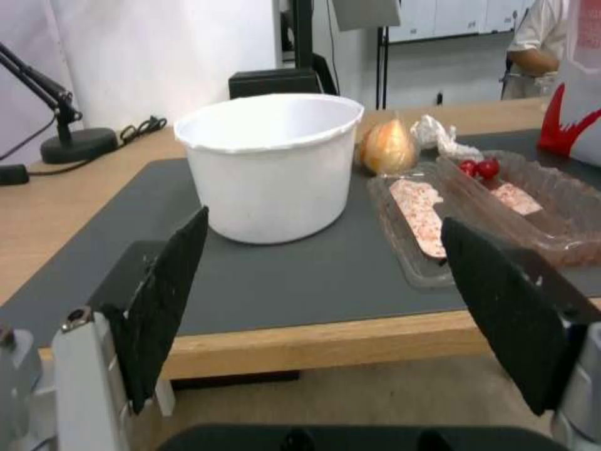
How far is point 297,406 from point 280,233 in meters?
0.903

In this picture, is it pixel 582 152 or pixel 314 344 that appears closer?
pixel 314 344

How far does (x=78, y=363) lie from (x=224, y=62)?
0.824 meters

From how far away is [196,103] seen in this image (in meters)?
0.830

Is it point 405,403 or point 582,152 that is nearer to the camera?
point 582,152

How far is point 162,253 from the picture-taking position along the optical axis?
0.092 m

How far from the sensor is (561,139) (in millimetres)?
463

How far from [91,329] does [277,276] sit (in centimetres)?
22.4

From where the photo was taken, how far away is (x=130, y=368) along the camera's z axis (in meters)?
0.075

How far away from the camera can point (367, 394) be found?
1.105m

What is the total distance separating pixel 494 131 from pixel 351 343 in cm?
55.0

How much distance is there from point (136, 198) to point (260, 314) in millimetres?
298

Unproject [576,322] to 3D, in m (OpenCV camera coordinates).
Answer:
(0.063, 0.017, 0.068)

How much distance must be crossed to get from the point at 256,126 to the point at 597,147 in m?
0.476

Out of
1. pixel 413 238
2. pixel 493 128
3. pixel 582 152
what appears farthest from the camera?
pixel 493 128

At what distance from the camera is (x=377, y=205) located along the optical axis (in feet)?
1.234

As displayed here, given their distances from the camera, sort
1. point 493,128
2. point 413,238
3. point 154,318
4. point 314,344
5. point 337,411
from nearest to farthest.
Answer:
point 154,318 < point 314,344 < point 413,238 < point 493,128 < point 337,411

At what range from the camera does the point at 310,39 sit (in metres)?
0.905

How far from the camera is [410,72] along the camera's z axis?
10.128ft

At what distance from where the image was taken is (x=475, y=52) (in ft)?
10.036

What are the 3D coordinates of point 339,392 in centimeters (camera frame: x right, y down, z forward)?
(15.0, 46.3, 111.7)

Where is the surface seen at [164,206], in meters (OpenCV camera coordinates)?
(-0.184, -0.019, 0.421)
